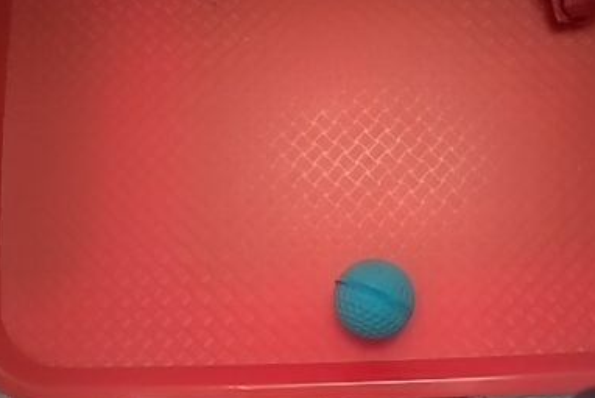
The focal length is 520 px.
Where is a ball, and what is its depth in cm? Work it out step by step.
Location: (376, 297)
Opposite edges: (336, 294), (413, 305)
Span in the image = sqrt((413 - 336)**2 + (305 - 294)**2) = 78 px
Actual span ~ 4.2 cm
Depth = focal length * actual span / span in the image = 520 * 4.2 / 78 = 28.0 cm
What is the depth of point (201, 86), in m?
0.304
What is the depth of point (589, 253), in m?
0.293
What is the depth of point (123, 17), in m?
0.308
